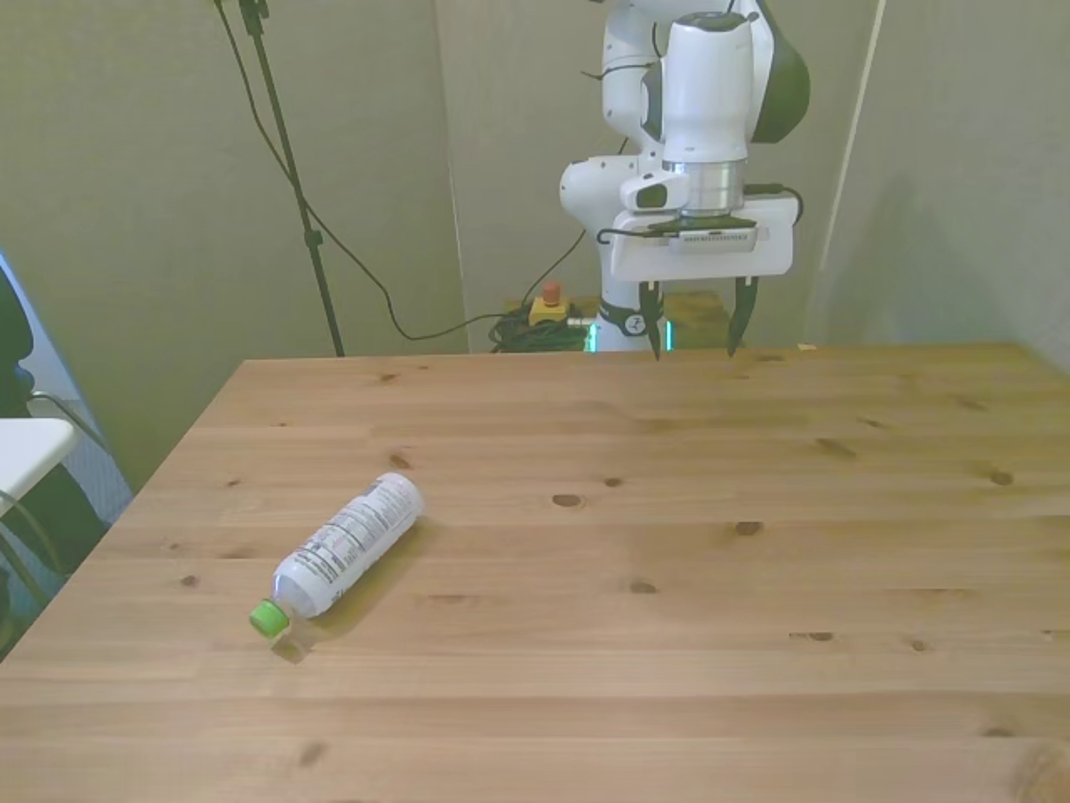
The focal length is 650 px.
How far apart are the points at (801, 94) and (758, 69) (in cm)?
5.4
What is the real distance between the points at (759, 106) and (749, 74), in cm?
8.6
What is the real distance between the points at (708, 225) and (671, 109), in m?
0.12
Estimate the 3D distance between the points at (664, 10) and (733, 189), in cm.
31.8
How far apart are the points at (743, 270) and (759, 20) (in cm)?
29.0
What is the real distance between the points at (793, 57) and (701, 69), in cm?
15.1
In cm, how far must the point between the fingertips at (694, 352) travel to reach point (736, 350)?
4.7
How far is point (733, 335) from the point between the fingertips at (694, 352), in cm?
4.8
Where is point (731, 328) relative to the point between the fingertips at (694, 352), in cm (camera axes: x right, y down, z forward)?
3.9, -2.6, -1.5
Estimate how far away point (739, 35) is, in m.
0.60
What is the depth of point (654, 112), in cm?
68.0
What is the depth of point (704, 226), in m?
0.68
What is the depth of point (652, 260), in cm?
70.6
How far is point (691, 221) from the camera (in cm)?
67.8
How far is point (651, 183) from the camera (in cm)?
67.6
